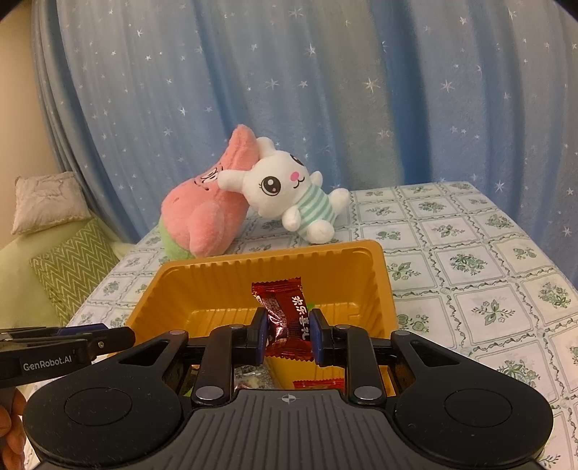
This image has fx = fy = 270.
Estimate the distance from the camera to point (346,27). I need it in millimetres. Leave out the unit.
387

Tell me how far into the scene point (314,200) sits, measured from the camera. I need it in millimetres. Leave out the unit.
405

Tell me the distance between the camera and the red candy wrapper at (285,318). I need it in millimetres. Leave out the unit.
136

Tell me the distance between the green-patterned tablecloth at (470,260) and the red candy wrapper at (285,318). I need it in millimetres. Leave out the unit.
298

Distance of the green-patterned tablecloth at (470,260) from camera < 400 mm?
yes

what's the real distance point (328,42) to point (346,27)
I need it in millimetres. Leave out the unit.
59

Checking: how far is point (328,42) from my camera right now? I need it in millimetres. Leave out the unit.
439

